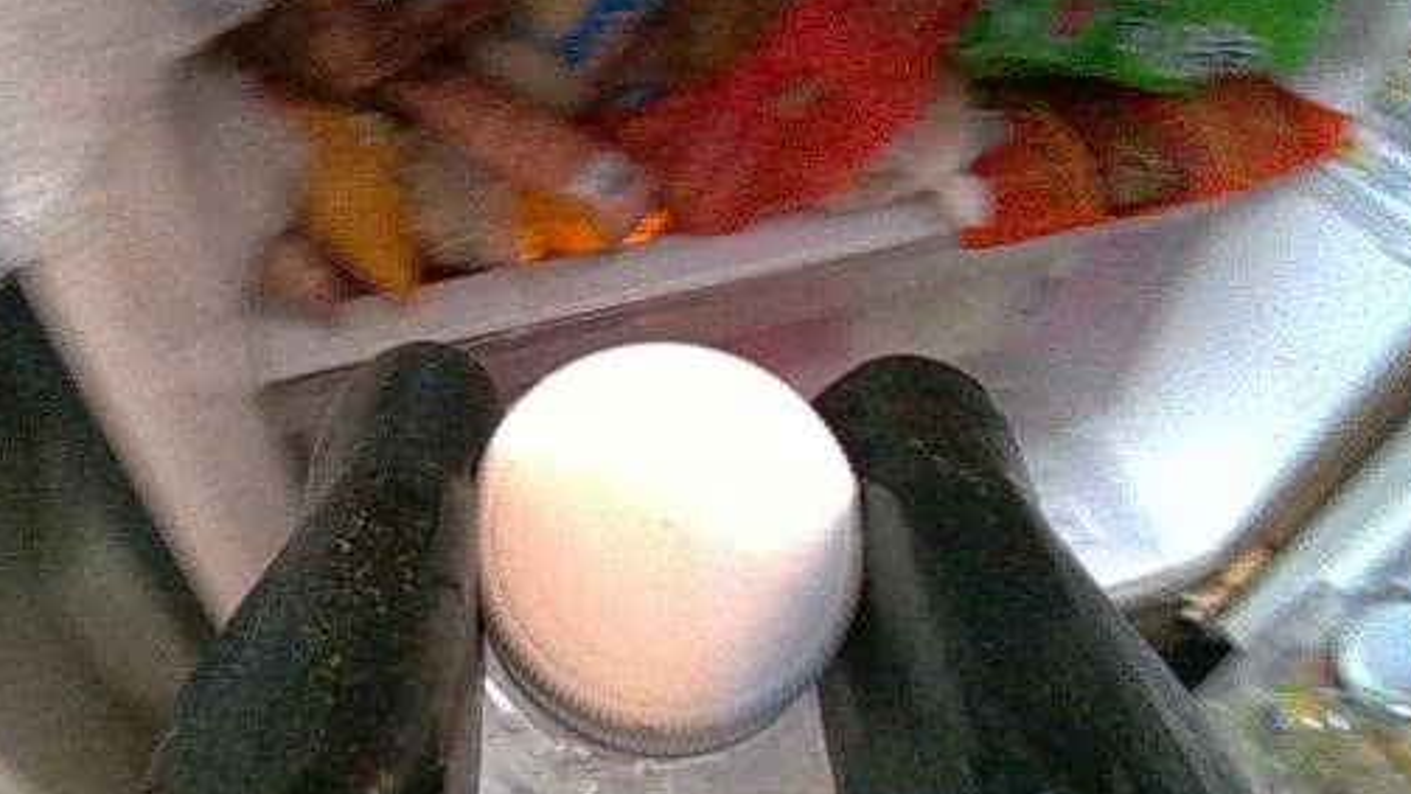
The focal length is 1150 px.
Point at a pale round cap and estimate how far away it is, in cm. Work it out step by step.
Position in the image: (671, 537)
Edge pixels: (667, 346), (667, 753)
Span in pixels = 753 - 346 = 407 px
Real span: about 2.9 cm
Distance from the camera = focal length * real span / span in pixels = 1150 * 2.9 / 407 = 8.2 cm
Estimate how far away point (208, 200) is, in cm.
47.2
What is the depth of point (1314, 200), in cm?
64.0
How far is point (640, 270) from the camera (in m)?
0.594
